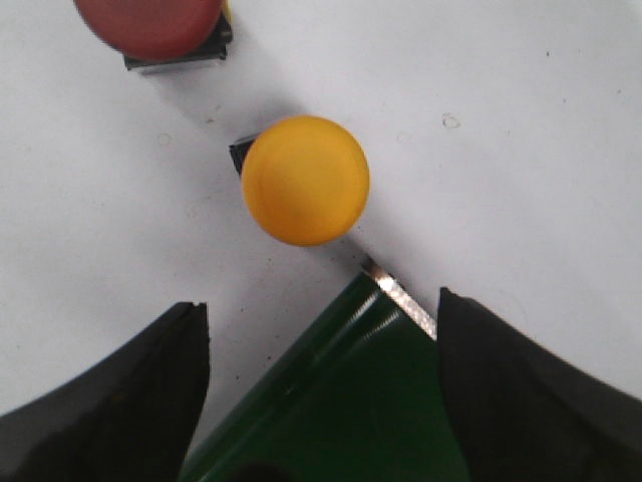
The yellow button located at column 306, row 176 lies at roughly 5.8 inches from the camera.
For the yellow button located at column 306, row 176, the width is 1.5 inches.
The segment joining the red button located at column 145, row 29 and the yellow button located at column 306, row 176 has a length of 2.3 inches.
